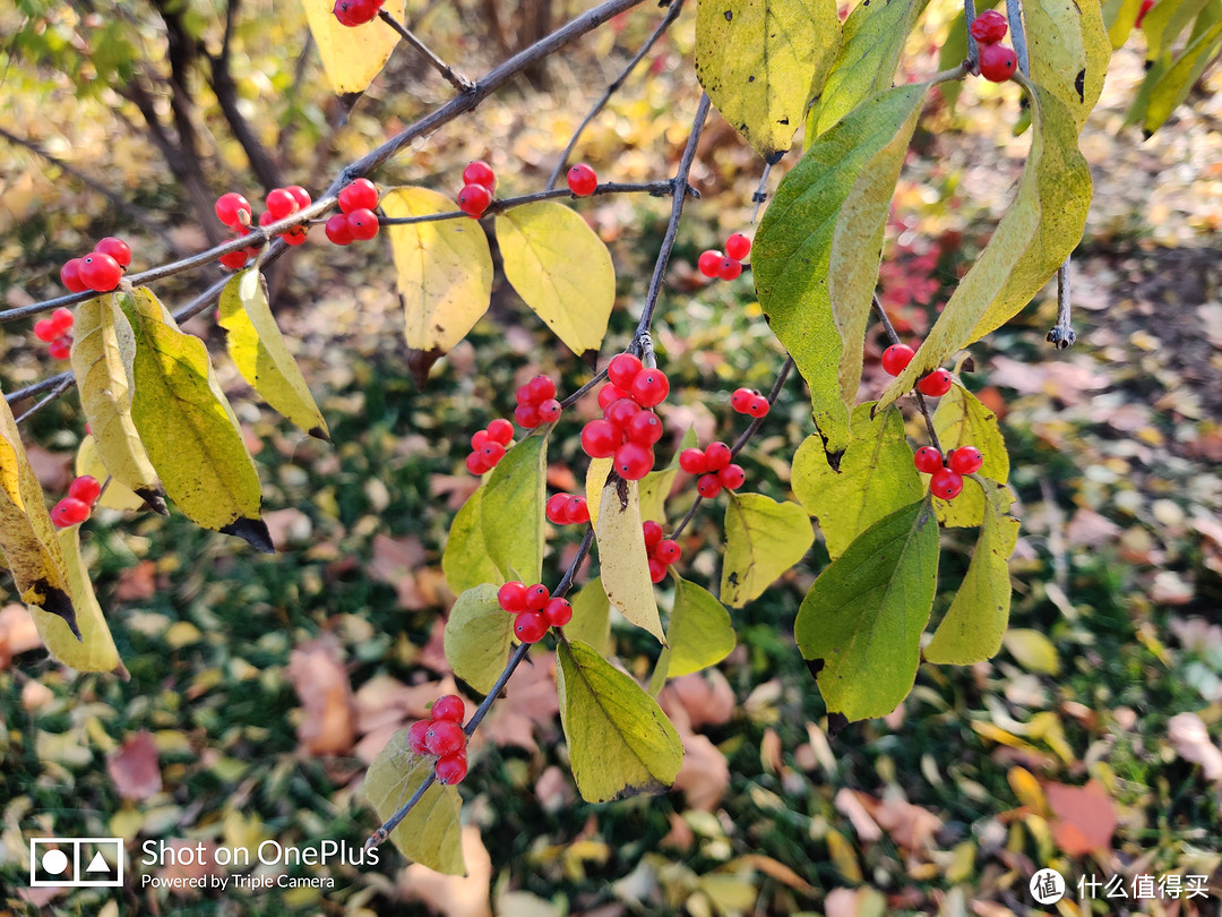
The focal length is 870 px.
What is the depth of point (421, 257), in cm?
20.3
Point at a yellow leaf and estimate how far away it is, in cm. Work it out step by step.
Pixel: (266, 352)
Edge pixels: (230, 280), (327, 442)
Apparent span = √((327 − 230)² + (442 − 280)²) = 189 px
True span ≈ 3.6 cm
Distance = focal length × true span / apparent span = 870 × 3.6 / 189 = 16.6 cm
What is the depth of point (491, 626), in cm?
18.2
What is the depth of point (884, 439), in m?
0.178
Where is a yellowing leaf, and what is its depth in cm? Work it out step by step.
Pixel: (189, 425)
Edge pixels: (134, 292), (260, 549)
Apparent span = √((260 − 134)² + (549 − 292)²) = 286 px
True span ≈ 4.7 cm
Distance = focal length × true span / apparent span = 870 × 4.7 / 286 = 14.3 cm
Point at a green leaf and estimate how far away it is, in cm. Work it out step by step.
Pixel: (810, 246)
Edge pixels: (828, 452), (895, 0)
Apparent span = √((895 − 828)² + (452 − 0)²) = 457 px
True span ≈ 6.7 cm
Distance = focal length × true span / apparent span = 870 × 6.7 / 457 = 12.8 cm
